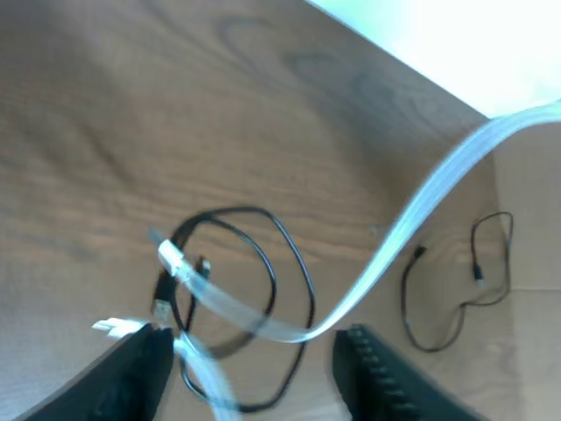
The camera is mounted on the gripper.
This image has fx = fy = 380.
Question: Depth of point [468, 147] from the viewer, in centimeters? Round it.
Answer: ~84 cm

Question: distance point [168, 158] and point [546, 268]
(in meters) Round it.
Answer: ~0.86 m

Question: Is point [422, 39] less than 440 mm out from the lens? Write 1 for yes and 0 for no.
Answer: 0

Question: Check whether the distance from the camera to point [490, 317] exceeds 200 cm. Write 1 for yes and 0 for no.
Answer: 0

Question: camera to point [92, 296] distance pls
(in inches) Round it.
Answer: ~11 in

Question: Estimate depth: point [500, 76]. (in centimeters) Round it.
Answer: ~76 cm

